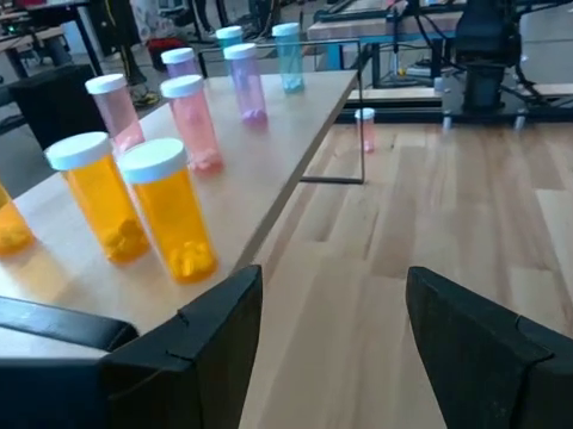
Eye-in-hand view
1. What is the distance between the camera and point x=512, y=398?
Close to 6.1 centimeters.
2. Let me know whether point x=189, y=56 is farther from the camera than 20 centimeters. Yes or no?
Yes.
3. Give the depth of point x=250, y=240 relative to the camera.
20.7 centimeters.
4. How much distance separates the camera from point x=71, y=92?
Looks like 277.0 centimeters.
